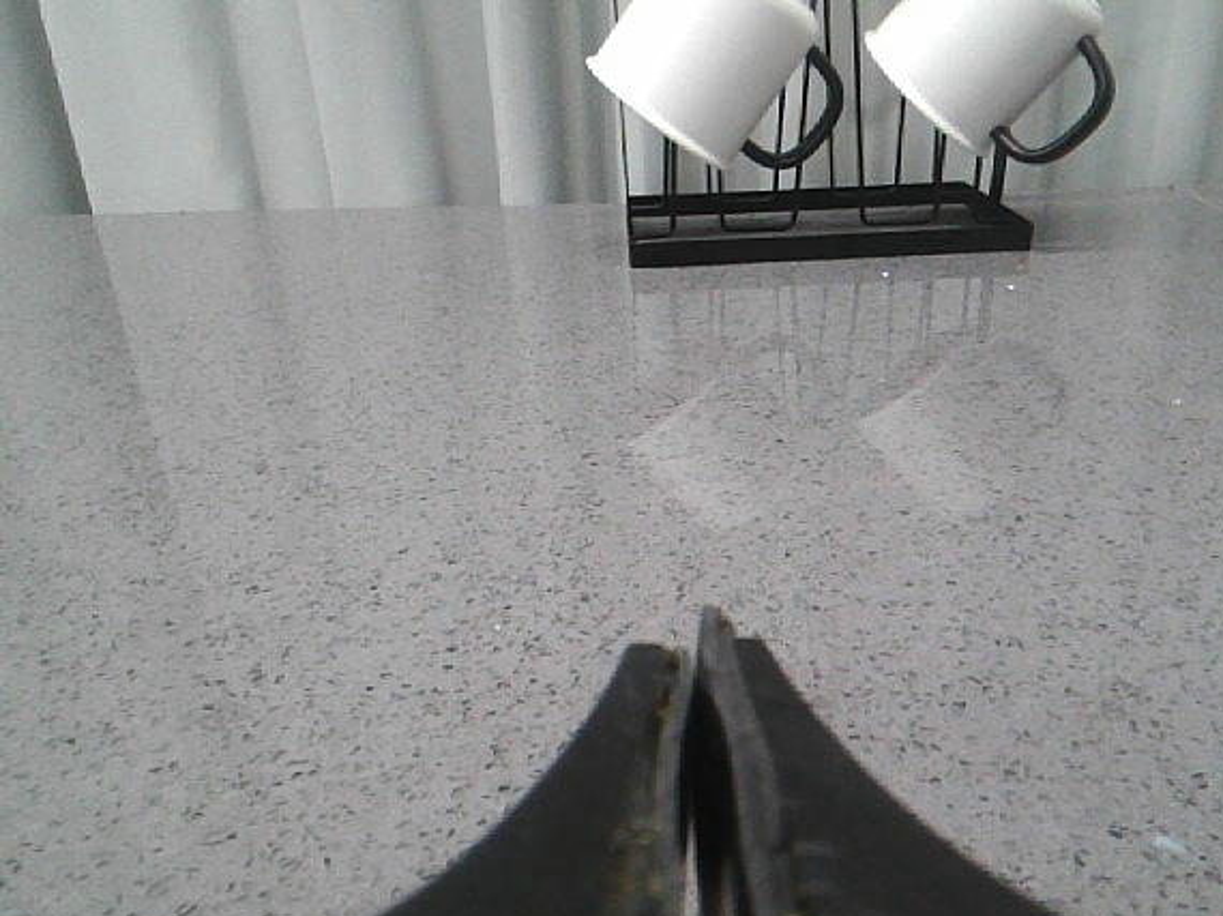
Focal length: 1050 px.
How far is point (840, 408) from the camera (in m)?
0.397
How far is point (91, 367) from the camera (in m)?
0.460
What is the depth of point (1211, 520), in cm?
31.2
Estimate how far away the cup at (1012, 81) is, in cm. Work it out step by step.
Physical span ~ 10.7 cm
Opposite edges: (893, 81), (1112, 81)
Span in the image = 1112 - 893 = 219 px
Distance = focal length * physical span / span in the image = 1050 * 10.7 / 219 = 51.3 cm
